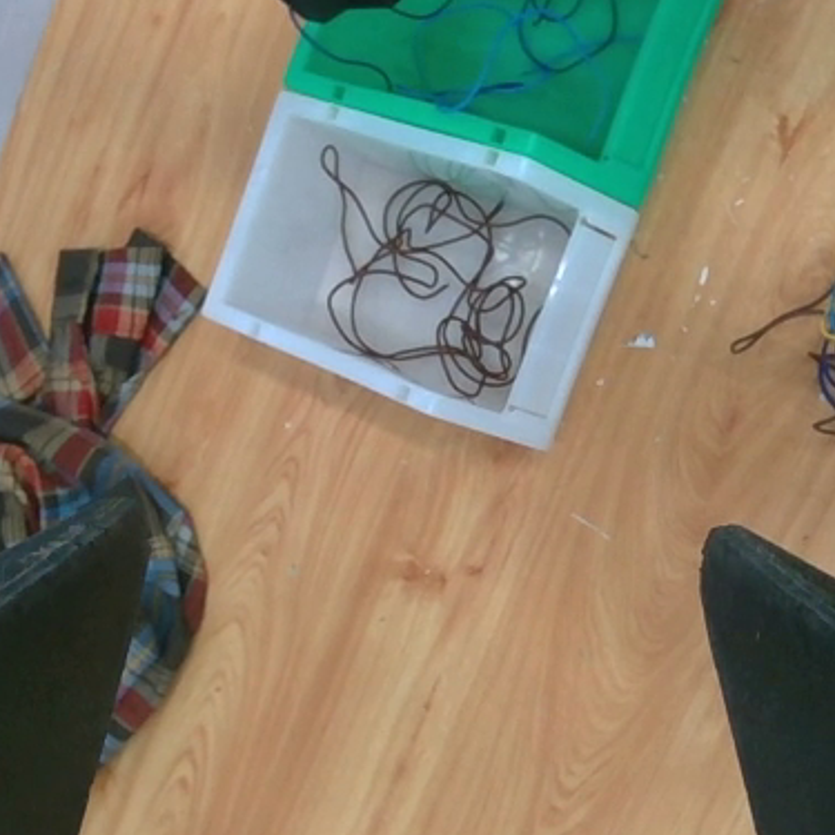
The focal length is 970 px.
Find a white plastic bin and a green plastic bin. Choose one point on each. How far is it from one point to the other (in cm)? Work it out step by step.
White plastic bin: at (286, 261), depth ~ 51.7 cm
Green plastic bin: at (586, 123), depth ~ 48.6 cm
Difference in the image plane ~ 16.9 cm
Depth difference = 51.7 - 48.6 = 3.1 cm
Total distance = sqrt(difference in the image plane**2 + depth difference**2) = sqrt(16.9**2 + 3.1**2) = 17.2 cm
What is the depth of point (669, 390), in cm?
46.4
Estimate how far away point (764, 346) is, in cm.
44.6
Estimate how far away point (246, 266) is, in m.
0.49
